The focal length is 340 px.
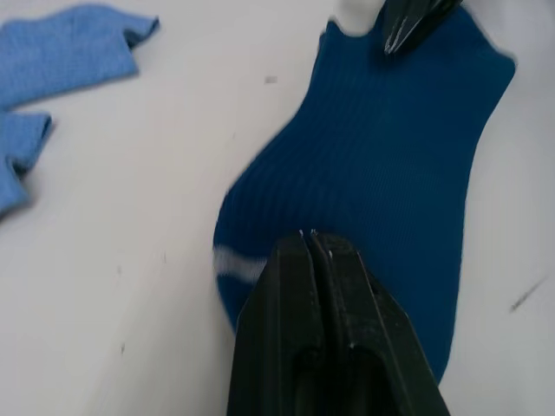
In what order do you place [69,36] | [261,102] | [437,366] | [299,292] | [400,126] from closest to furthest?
[299,292], [437,366], [400,126], [261,102], [69,36]

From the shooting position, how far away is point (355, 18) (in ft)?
0.719

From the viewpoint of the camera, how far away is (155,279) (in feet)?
0.403

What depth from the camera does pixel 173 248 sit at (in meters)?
0.128

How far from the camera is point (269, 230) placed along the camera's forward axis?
0.342 feet

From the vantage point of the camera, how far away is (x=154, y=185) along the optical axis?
149 mm

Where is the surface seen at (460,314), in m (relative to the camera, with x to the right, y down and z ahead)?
(0.061, 0.035, 0.112)

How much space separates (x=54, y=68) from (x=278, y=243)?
0.648 ft

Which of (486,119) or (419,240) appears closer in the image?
(419,240)

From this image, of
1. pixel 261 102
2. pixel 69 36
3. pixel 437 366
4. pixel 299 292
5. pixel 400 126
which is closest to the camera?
pixel 299 292

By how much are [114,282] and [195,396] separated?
0.050 meters

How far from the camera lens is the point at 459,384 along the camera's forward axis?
0.102 metres

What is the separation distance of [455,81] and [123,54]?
0.595 ft

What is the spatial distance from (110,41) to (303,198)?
18.0 cm

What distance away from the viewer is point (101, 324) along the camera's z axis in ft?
0.379

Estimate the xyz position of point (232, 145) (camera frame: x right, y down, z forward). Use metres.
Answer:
(-0.020, -0.029, 0.158)

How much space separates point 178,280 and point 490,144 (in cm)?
14.5

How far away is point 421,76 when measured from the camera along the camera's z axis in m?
0.159

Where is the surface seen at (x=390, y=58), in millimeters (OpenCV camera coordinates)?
(56, -74, 167)

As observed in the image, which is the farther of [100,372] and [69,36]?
[69,36]

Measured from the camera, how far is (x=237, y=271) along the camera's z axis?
0.107m

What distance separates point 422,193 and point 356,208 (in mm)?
28

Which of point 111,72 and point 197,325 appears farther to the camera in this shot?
point 111,72
